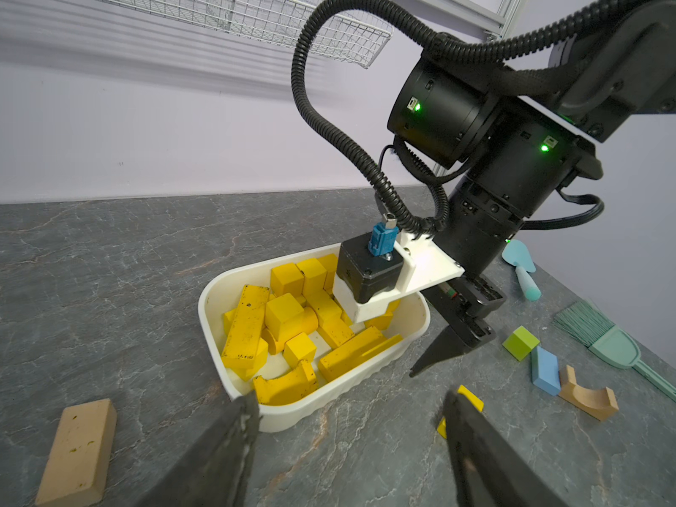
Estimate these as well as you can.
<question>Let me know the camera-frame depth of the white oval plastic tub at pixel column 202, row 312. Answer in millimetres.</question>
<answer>Around 274 mm.</answer>
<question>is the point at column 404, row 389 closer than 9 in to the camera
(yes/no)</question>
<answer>no</answer>
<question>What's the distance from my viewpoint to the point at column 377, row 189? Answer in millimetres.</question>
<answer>171 mm, roughly.</answer>
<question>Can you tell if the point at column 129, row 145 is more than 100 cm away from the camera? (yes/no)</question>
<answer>no</answer>
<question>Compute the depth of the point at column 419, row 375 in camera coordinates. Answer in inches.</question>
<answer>Depth: 13.9 in.</answer>
